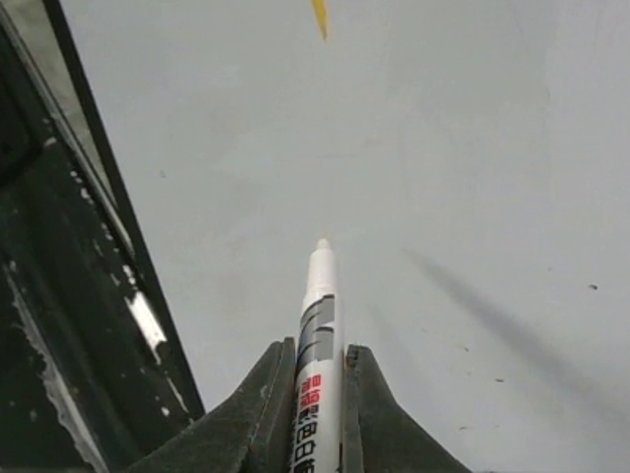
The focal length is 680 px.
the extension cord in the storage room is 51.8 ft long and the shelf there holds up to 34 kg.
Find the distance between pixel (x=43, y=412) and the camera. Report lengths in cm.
36.3 cm
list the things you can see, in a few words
marker, gripper fingers, pale surface, scuffed dark object, yellow pointed shape
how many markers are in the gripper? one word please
one
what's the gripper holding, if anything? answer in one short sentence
it's holding a white marker with grey patches and red and black writing.
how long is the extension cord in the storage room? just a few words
51.8 ft long
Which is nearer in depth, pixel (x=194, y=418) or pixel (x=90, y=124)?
Pixel (x=90, y=124)
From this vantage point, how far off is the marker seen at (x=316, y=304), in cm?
15.2 cm
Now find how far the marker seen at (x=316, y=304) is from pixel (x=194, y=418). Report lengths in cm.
21.2 cm
